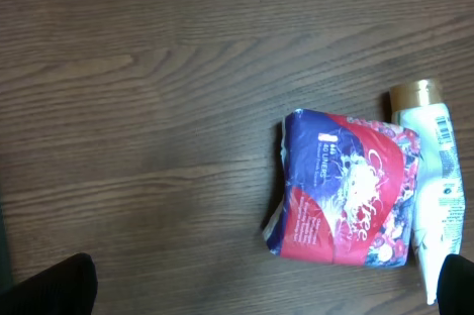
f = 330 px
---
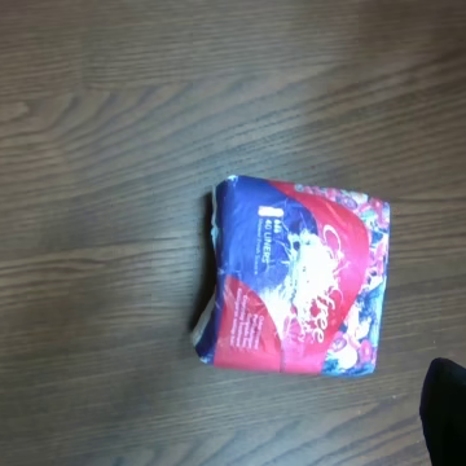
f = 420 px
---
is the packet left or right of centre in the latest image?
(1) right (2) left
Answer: (1)
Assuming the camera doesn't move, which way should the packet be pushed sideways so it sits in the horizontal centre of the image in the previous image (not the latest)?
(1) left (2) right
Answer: (1)
